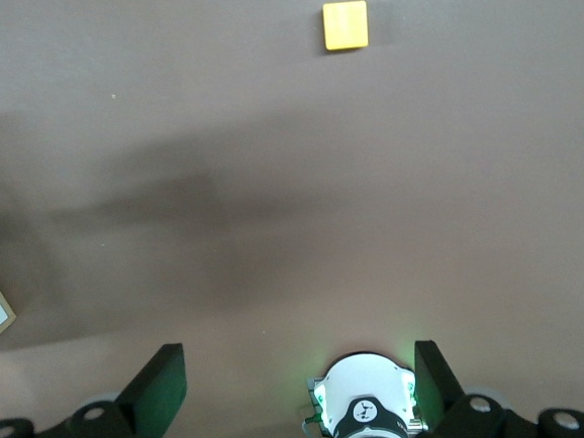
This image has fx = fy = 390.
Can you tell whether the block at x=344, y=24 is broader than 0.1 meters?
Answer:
no
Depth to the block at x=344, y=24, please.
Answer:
~46.2 centimeters
